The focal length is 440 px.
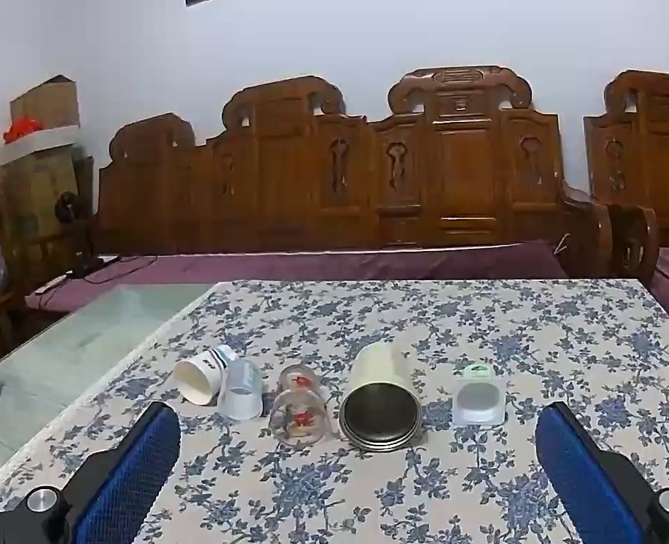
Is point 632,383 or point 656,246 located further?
point 656,246

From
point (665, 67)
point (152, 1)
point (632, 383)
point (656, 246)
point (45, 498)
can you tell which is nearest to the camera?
point (45, 498)

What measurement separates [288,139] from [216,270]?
22.98 inches

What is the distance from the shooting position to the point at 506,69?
1.36 m

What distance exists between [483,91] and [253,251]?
3.569 feet

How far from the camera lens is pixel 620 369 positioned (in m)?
0.52

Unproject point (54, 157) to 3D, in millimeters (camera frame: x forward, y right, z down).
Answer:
(1845, -1424, -587)

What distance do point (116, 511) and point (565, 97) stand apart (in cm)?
169.4

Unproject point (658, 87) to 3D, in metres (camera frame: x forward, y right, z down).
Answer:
(1.173, 1.168, -0.690)

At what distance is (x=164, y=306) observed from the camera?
0.97 metres

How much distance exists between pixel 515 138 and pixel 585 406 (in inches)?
46.64

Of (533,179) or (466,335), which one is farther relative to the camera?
(533,179)

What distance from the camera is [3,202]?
1.69 m

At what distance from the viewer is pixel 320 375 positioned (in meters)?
0.63

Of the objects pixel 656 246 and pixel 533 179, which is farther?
pixel 533 179

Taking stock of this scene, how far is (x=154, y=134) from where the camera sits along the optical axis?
1.88 m

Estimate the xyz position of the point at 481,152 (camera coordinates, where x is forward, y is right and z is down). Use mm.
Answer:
(1456, 518, -425)

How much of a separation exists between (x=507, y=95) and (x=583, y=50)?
36.5 cm

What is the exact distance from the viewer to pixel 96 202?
2.13 m

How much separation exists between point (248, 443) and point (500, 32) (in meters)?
1.55

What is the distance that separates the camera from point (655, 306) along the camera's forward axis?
2.190 ft

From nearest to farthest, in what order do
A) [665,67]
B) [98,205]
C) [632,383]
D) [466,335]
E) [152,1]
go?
[632,383] < [466,335] < [665,67] < [152,1] < [98,205]

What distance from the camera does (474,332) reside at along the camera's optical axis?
2.278 feet
